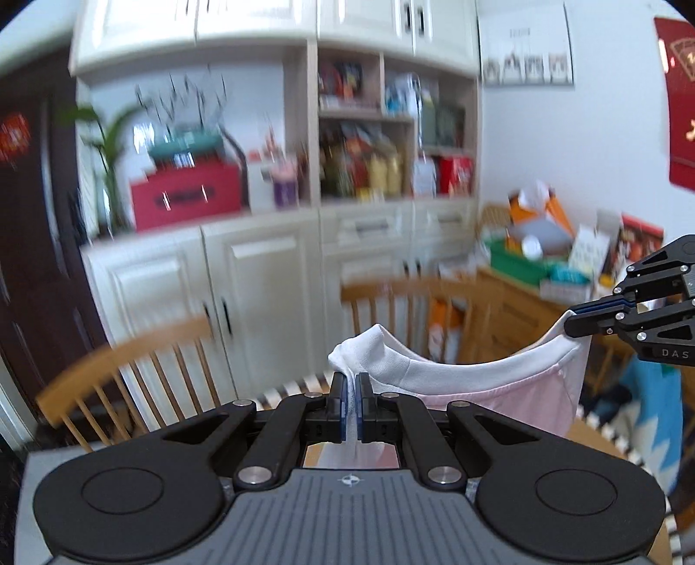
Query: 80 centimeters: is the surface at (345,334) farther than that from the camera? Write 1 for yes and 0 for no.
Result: 1
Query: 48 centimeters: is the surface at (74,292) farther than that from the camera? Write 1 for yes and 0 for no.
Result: 1
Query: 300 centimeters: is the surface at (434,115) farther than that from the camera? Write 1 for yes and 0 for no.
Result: 0
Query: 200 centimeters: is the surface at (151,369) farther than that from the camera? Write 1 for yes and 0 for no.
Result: 0
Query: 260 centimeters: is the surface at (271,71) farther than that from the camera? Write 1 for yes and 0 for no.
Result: 0
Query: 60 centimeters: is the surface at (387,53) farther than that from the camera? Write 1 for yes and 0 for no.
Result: 1
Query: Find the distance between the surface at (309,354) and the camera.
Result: Close to 131.3 centimeters.
